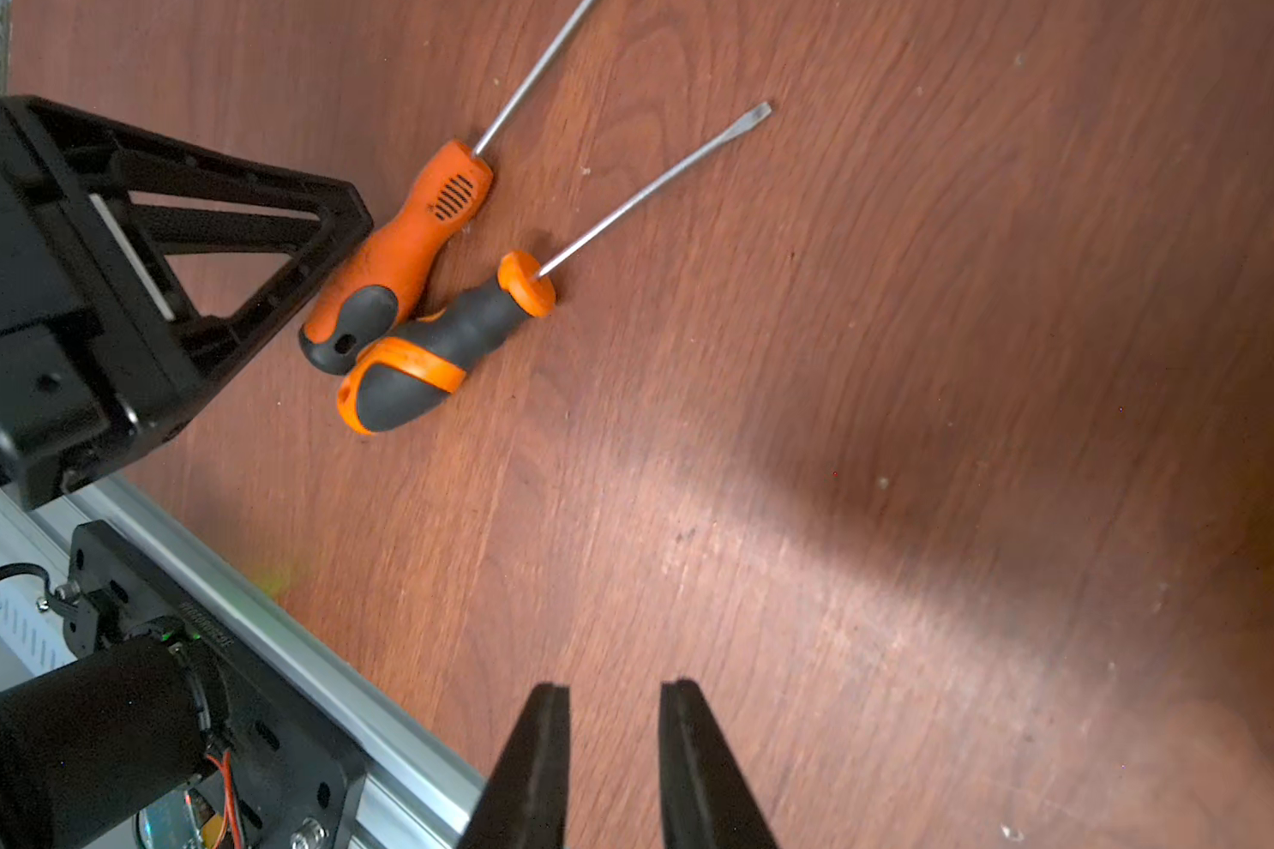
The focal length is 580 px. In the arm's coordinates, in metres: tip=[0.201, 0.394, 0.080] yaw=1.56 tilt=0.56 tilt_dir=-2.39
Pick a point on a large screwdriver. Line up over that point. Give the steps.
Large screwdriver: pixel (414, 364)
Where the gripper would land: (722, 574)
Gap right in the image ≈ -0.092 m
Gap up in the image ≈ 0.052 m
Image right, in the arm's axes = (cos(yaw), sin(yaw)) = (cos(1.56), sin(1.56)) = (0.011, 1.000)
Image up, in the arm's axes = (-sin(yaw), cos(yaw)) = (-1.000, 0.011)
Move = gap right * image right + gap up * image up = -0.092 * (0.011, 1.000) + 0.052 * (-1.000, 0.011) = (-0.053, -0.091) m
New position = tip + move = (0.201, 0.394) + (-0.053, -0.091) = (0.148, 0.303) m
Length of the move = sqrt((-0.053)^2 + (-0.091)^2) = 0.105 m
Already lined up (within 0.02 m)? 0.105 >= 0.02, so no
